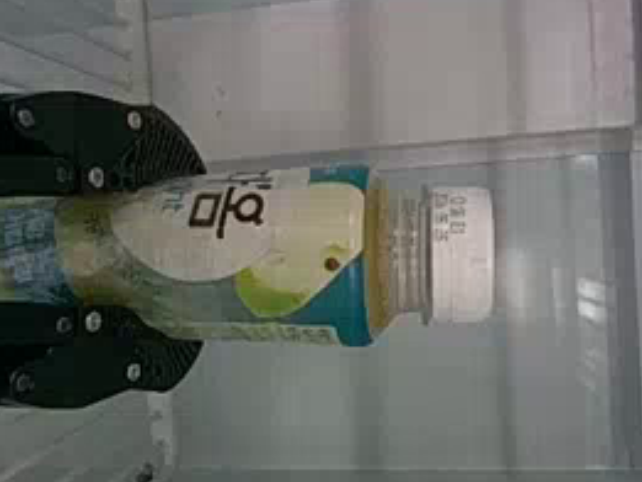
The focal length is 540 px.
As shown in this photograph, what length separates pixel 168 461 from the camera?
0.32m

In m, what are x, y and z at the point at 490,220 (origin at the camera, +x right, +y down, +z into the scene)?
(0.046, -0.006, 0.141)

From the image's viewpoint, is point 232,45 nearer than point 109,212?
No

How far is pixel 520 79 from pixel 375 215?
0.575 feet

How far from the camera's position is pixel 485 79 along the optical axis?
0.906ft

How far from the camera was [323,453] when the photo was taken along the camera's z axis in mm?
324

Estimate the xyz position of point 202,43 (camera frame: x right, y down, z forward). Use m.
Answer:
(-0.066, -0.112, 0.310)

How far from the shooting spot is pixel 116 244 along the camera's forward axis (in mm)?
153

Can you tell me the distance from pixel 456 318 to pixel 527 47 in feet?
0.62

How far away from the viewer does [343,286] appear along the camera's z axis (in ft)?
0.45

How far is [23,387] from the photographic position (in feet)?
0.41

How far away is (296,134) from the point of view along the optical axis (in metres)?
0.30

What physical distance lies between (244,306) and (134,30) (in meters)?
0.23

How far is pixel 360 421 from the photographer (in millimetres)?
319

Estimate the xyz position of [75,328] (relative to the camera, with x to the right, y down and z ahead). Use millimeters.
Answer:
(-59, 21, 134)

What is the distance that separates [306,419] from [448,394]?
88 millimetres

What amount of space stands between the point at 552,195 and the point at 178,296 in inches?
8.69

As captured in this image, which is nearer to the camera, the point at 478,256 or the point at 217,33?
the point at 478,256

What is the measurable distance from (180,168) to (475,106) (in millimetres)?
171

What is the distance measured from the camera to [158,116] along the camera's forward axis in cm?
16.4

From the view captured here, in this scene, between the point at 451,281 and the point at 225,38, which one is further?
the point at 225,38
